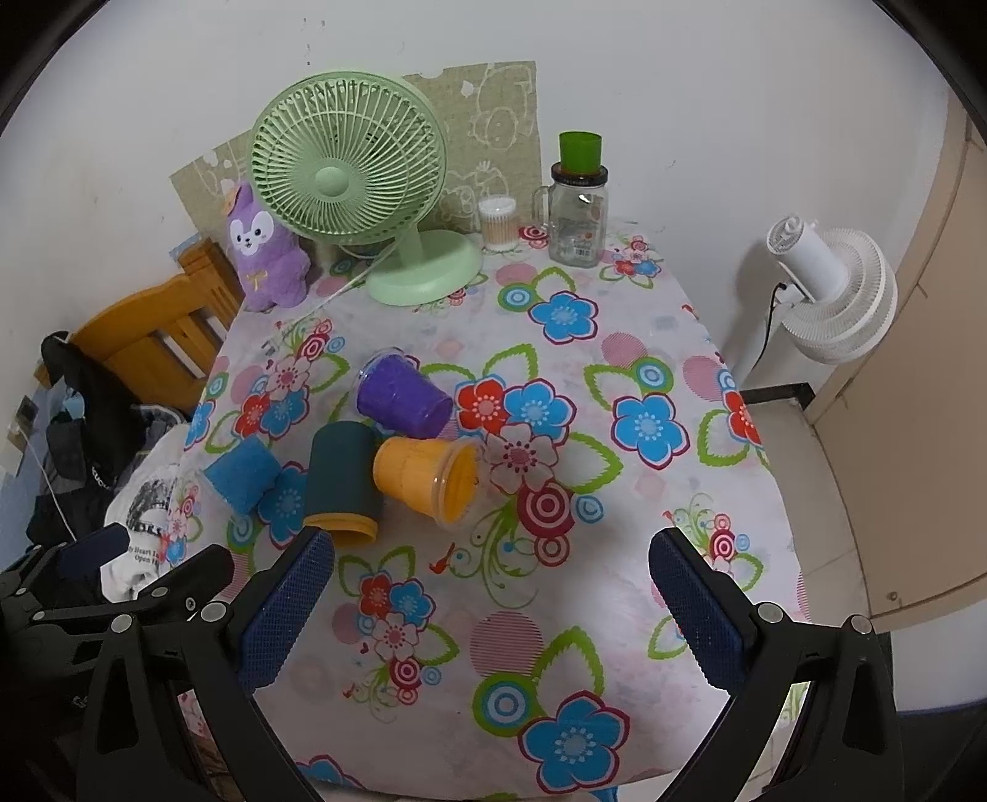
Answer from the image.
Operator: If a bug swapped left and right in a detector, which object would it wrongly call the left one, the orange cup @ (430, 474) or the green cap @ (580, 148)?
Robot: The green cap
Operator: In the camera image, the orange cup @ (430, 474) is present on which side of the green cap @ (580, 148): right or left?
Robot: Left
